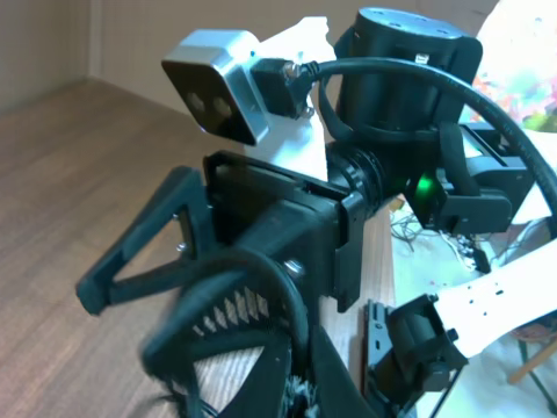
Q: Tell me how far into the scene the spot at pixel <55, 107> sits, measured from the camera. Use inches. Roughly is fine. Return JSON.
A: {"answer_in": 31}
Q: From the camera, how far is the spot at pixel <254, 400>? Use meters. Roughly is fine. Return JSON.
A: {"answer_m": 0.06}
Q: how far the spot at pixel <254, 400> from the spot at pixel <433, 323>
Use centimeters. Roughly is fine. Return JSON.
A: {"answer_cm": 39}
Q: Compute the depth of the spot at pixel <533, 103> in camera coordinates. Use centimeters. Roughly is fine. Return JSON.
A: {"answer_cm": 215}
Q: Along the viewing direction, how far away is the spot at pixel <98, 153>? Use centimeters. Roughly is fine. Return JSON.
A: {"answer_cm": 72}
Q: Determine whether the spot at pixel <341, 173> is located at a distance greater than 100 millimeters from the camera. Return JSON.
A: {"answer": true}
